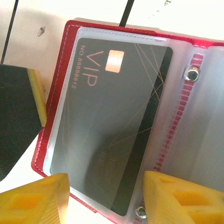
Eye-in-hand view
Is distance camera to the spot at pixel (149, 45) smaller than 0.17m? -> Yes.
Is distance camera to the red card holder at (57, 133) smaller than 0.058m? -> No.
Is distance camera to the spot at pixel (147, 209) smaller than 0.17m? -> Yes.
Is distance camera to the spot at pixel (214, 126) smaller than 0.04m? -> No.
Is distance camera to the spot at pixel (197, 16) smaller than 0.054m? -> No.
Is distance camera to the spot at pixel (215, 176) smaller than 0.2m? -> Yes.
